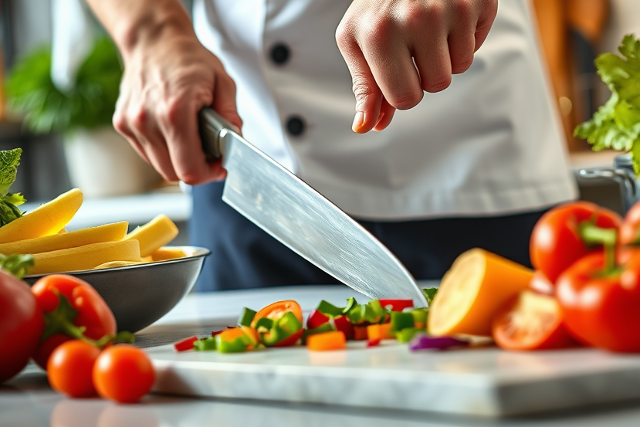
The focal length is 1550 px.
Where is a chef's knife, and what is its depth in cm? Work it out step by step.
Location: (303, 217)
Opposite edges: (199, 125), (425, 305)
Apparent size = √((425 − 199)² + (305 − 125)²) = 289 px
Real size ≈ 23.6 cm
Distance from the camera = focal length × real size / apparent size = 1550 × 23.6 / 289 = 126.6 cm
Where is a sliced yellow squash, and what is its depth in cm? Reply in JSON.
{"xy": [62, 239], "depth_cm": 118.2}
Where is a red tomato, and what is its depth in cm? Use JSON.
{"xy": [625, 300], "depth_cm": 89.8}
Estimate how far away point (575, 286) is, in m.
0.92
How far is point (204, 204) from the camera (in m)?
1.66
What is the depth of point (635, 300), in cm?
89.6
